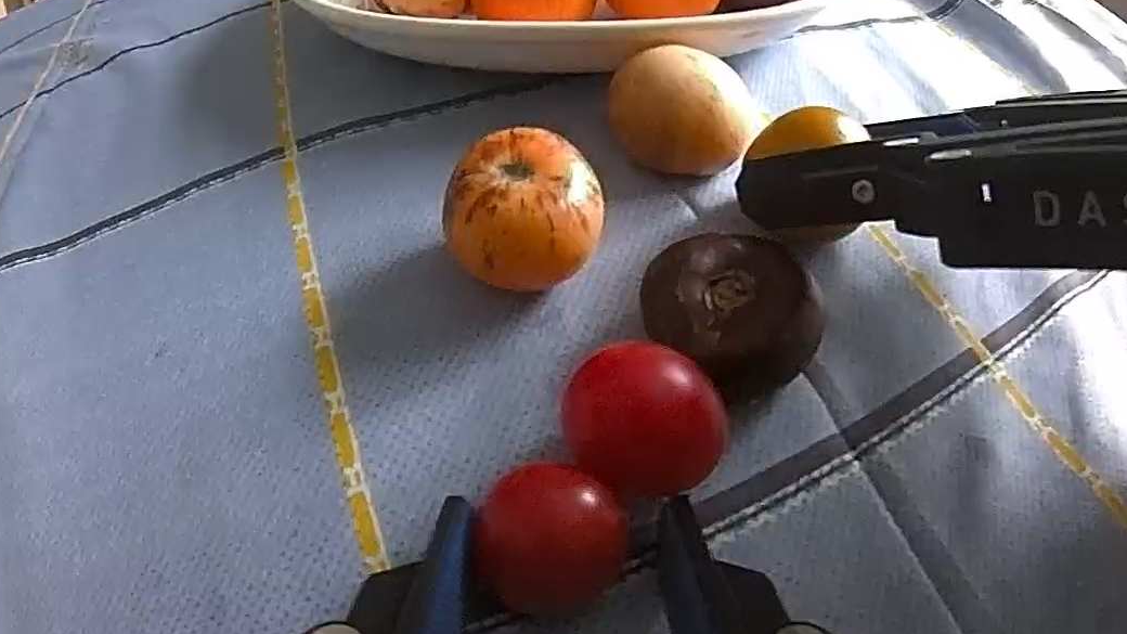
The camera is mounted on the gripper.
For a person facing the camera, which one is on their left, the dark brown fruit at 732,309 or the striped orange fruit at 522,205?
the dark brown fruit

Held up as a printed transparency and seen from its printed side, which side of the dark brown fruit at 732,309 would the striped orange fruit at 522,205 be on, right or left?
left

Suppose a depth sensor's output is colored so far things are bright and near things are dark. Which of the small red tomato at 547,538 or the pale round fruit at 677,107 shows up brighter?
the pale round fruit

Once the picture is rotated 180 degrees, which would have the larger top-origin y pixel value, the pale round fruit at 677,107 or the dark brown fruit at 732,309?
the pale round fruit

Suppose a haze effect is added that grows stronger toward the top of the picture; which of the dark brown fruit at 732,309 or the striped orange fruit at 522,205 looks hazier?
the striped orange fruit

